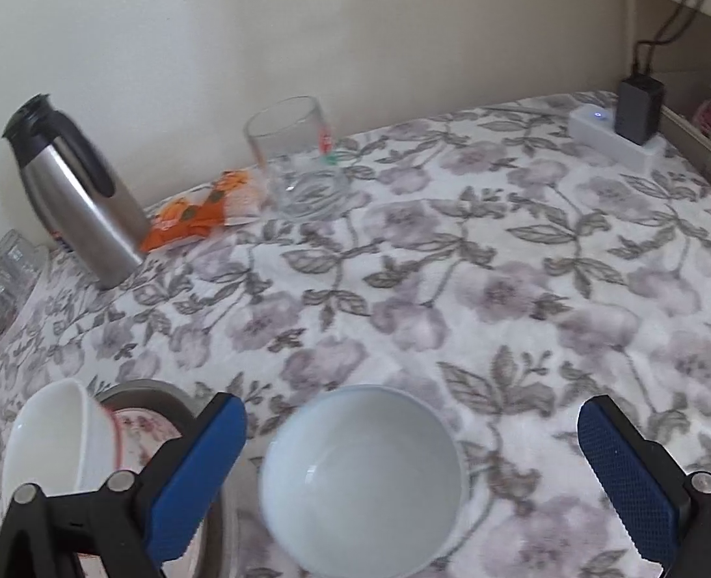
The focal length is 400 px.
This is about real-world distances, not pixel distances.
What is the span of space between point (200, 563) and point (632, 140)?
1.672 feet

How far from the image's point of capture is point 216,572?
17.3 centimetres

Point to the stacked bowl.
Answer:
(54, 439)

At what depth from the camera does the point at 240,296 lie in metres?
0.388

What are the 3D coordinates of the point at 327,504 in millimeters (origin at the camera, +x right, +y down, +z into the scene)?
(-21, 133, 223)

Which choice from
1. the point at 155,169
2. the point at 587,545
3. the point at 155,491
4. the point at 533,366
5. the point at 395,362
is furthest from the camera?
the point at 155,169

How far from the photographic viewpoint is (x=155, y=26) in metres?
0.410

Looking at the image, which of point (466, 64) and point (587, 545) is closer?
point (587, 545)

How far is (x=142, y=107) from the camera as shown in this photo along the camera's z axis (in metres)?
0.499

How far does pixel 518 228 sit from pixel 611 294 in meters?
0.106

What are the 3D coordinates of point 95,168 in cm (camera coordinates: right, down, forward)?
(-29.9, -13.1, 36.9)

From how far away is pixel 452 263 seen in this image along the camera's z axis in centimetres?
32.1

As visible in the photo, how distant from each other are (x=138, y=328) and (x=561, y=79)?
0.657 meters

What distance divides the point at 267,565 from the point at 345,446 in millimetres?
106

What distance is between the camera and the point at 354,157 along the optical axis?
1.588ft

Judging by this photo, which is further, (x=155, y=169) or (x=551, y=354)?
(x=155, y=169)

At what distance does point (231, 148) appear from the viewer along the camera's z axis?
566 millimetres

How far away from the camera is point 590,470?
0.196m
